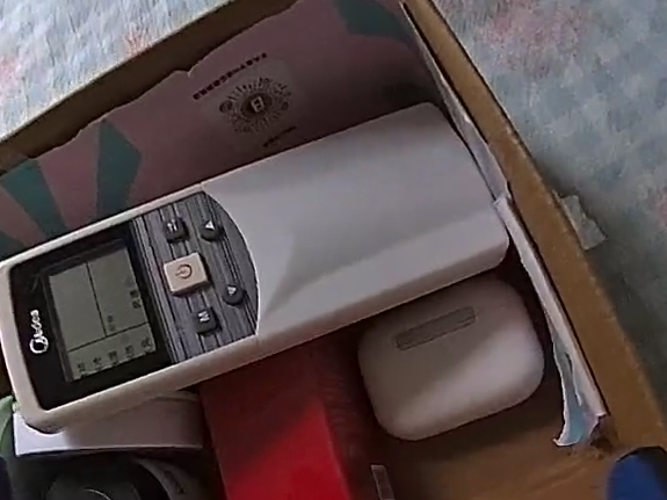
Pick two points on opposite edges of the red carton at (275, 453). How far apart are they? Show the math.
True size ≈ 5.0 cm
Edge pixels: (221, 469), (374, 424)
Apparent size = √((374 − 221)² + (469 − 424)²) = 159 px
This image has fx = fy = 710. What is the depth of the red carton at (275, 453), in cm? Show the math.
Depth = focal length × true size / apparent size = 710 × 5.0 / 159 = 22.3 cm
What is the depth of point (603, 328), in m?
0.134
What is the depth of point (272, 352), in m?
0.204
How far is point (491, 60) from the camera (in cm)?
26.8
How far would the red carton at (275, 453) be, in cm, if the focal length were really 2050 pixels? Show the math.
Depth = focal length × true size / apparent size = 2050 × 5.0 / 159 = 64.5 cm
